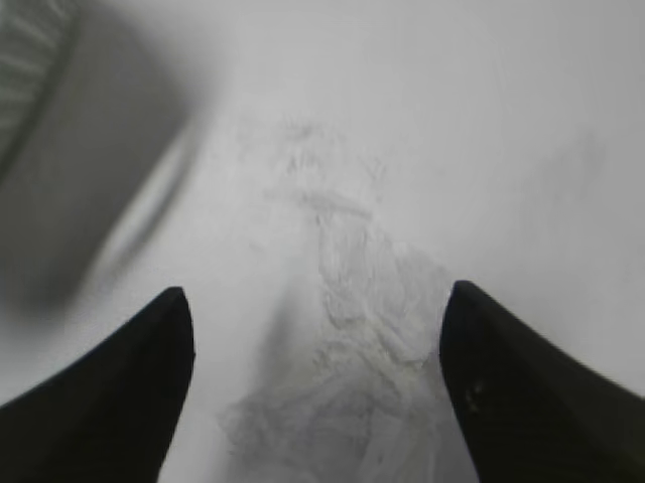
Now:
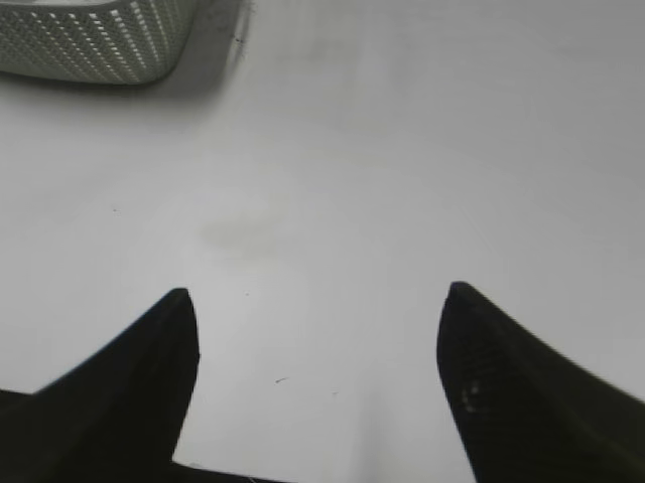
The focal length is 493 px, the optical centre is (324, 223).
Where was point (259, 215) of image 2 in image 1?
out of view
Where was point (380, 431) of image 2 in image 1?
out of view
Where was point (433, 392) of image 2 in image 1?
out of view
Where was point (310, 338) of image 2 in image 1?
out of view
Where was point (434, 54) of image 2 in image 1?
[612, 343]
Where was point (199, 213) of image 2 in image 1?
out of view
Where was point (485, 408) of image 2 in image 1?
on the gripper
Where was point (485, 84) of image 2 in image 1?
out of view
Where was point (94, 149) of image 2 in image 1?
out of view
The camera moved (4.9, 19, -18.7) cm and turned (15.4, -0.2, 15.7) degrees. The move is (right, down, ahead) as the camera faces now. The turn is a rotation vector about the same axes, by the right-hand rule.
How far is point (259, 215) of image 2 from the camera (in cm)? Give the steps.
In image 1: out of view, so can't triangulate
Depth by eye: about 33.6 cm
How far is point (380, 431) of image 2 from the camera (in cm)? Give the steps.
In image 1: out of view, so can't triangulate
Depth by eye: about 28.6 cm
